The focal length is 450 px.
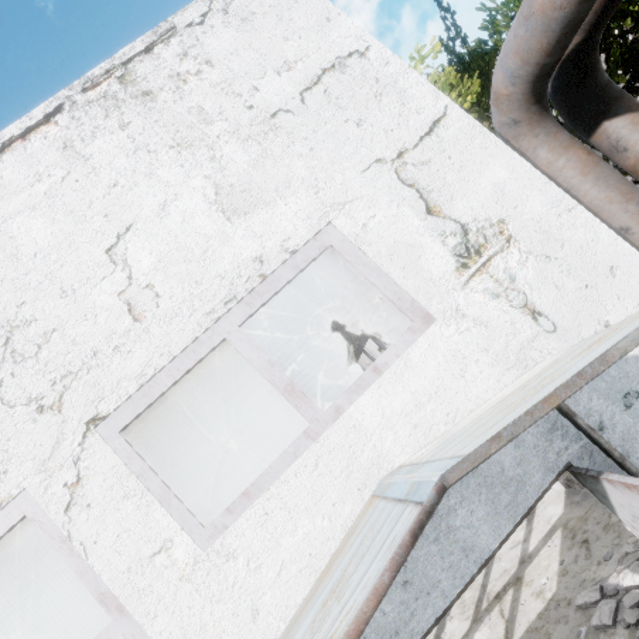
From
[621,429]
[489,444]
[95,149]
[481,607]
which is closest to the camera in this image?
[489,444]

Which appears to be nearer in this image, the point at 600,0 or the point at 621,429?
the point at 621,429

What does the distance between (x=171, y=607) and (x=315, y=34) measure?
18.0 feet

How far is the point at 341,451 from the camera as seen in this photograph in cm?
355

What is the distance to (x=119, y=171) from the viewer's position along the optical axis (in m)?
4.39

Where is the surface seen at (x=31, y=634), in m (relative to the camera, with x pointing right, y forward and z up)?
(-9.61, 13.99, -10.51)

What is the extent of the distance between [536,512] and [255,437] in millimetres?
14788

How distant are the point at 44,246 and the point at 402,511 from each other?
378 cm

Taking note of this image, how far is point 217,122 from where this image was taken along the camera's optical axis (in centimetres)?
462

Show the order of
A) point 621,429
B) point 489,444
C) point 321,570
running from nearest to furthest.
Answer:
point 489,444
point 321,570
point 621,429

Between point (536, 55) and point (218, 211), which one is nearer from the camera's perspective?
point (218, 211)

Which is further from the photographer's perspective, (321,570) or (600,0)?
(600,0)

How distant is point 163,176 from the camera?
4.39 meters

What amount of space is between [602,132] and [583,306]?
272 cm

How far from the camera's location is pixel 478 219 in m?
4.35

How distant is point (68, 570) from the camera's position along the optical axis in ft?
43.8

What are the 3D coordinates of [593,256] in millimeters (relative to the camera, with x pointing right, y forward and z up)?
(2521, 4259, 553)

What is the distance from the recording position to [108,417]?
362 centimetres

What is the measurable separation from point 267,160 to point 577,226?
2.98 m

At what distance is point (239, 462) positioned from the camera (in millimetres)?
20694

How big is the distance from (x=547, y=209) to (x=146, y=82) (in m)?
4.08

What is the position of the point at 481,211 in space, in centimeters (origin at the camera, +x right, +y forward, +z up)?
(152, 438, 98)

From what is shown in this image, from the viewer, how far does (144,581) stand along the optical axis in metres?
3.16
